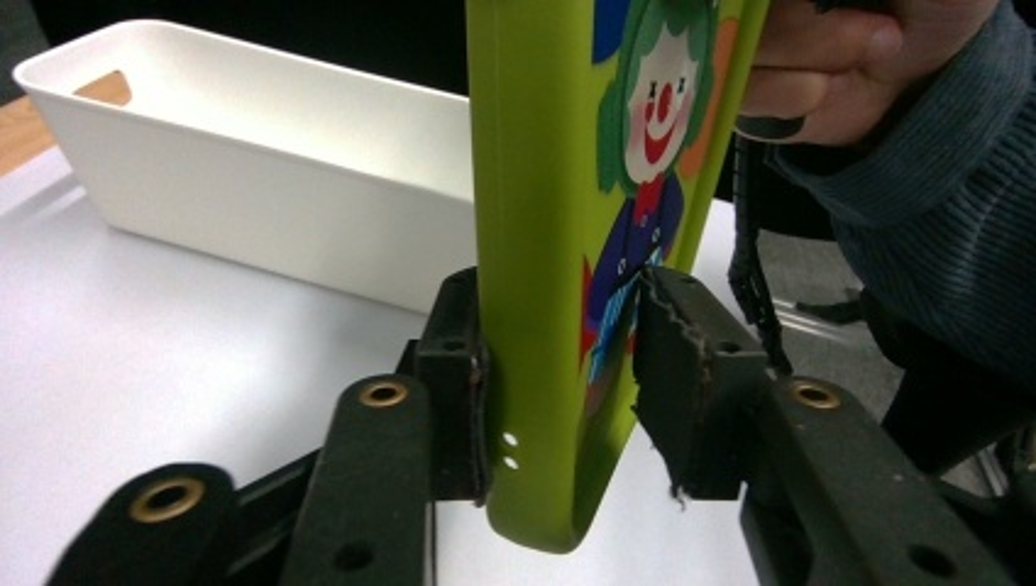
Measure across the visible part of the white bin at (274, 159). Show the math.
Actual size ≈ 12.7 cm
Opposite edges: (221, 255), (273, 52)
Size in pixels = √((273 - 221)² + (255 - 52)²) = 210 px
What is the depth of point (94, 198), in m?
0.302
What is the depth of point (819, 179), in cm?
21.2
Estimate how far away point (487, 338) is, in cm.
8.3
